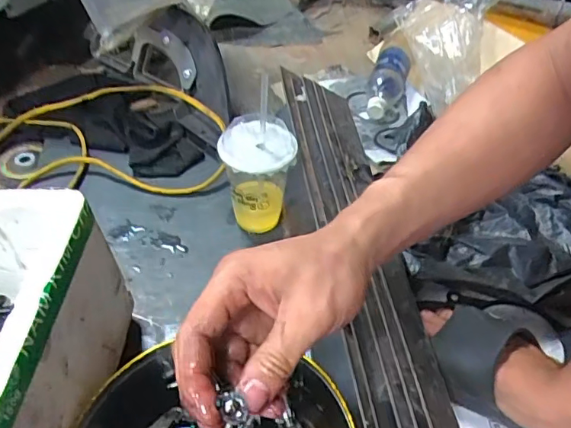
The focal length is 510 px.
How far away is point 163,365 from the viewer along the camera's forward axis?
0.520 metres

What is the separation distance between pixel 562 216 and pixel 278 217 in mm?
375

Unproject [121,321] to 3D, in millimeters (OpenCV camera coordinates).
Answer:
(-173, 114, 534)

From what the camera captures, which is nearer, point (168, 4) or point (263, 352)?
point (263, 352)

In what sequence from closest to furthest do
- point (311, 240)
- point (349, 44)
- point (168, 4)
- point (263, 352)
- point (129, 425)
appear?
point (263, 352)
point (311, 240)
point (129, 425)
point (168, 4)
point (349, 44)

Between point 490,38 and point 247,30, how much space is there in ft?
1.900

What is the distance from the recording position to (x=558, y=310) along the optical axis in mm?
588

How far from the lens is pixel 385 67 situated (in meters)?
0.882

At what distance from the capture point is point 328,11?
123.2 cm

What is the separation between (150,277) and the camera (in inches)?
25.03

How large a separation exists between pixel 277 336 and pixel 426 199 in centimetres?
13.9

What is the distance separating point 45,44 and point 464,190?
102.5 centimetres

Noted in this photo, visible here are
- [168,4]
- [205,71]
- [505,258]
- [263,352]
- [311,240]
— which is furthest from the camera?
[168,4]

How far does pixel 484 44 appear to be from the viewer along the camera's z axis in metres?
0.857

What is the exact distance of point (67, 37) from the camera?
3.545 feet

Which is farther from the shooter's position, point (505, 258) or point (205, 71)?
point (205, 71)

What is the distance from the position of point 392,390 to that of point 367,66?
75.9 centimetres

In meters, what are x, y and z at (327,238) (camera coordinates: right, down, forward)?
(0.025, 0.015, 0.304)

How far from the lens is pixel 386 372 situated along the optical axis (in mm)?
450

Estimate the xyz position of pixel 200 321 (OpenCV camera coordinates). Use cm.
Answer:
(-4.6, 5.8, 27.2)

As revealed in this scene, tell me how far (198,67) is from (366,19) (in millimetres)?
478

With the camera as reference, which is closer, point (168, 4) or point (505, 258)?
point (505, 258)

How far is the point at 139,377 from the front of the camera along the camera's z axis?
515 millimetres
